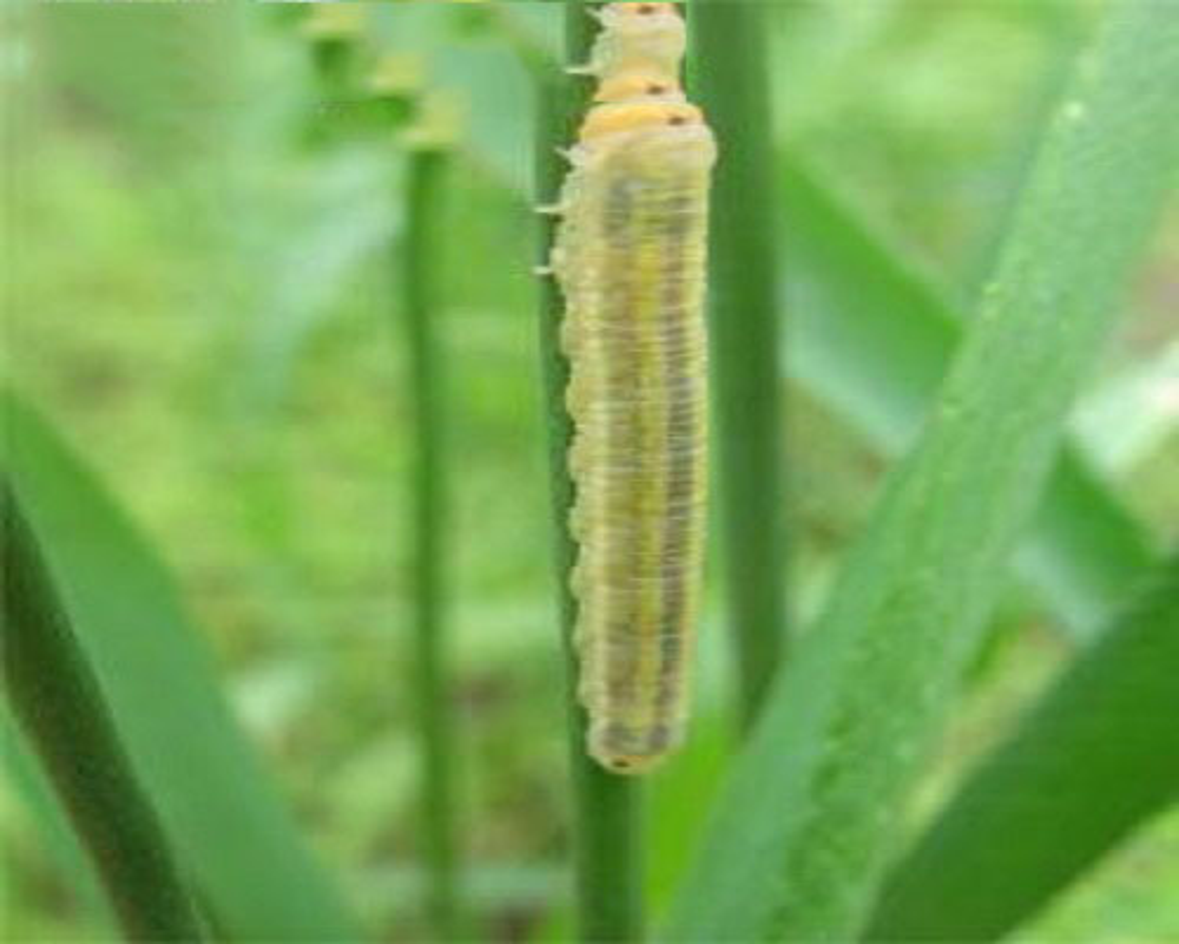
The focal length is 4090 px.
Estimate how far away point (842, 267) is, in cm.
17.6
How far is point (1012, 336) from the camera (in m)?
0.13
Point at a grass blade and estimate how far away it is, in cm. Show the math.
Position in the image: (901, 371)
Edges: (784, 187), (1118, 602)
Size in pixels = √((1118 - 784)² + (602 - 187)²) = 533 px
Real size ≈ 2.3 cm
Distance from the camera = focal length × real size / size in pixels = 4090 × 2.3 / 533 = 17.6 cm
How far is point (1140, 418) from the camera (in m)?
0.20
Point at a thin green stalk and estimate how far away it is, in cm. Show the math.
Position in the image: (430, 536)
Edges: (423, 147), (437, 933)
Size in pixels = √((437 - 423)² + (933 - 147)²) = 786 px
Real size ≈ 3.1 cm
Distance from the camera = focal length × real size / size in pixels = 4090 × 3.1 / 786 = 16.1 cm
